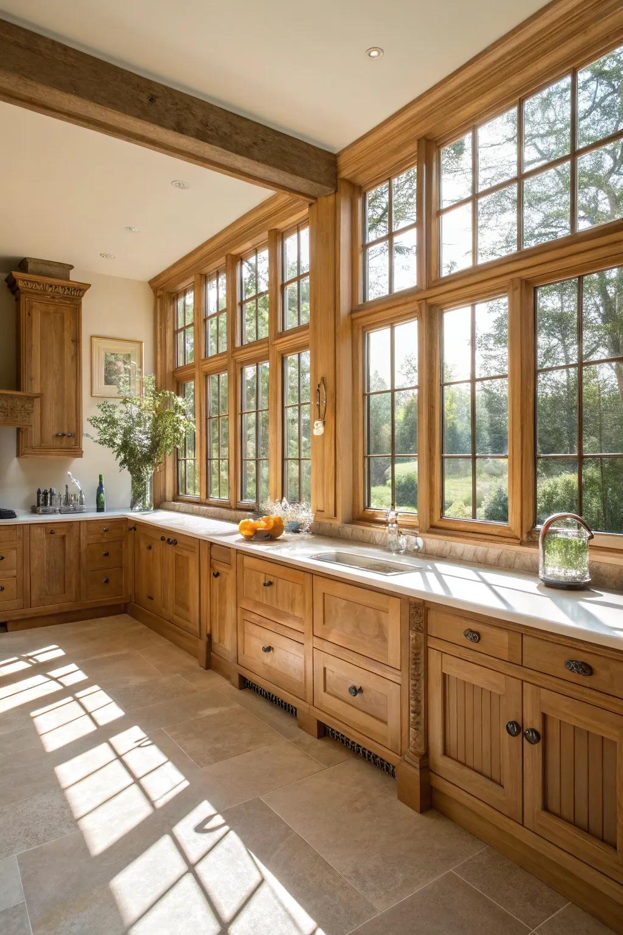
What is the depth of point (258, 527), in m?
3.615
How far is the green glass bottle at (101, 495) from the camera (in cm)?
555.1
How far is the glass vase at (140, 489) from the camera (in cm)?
562.1
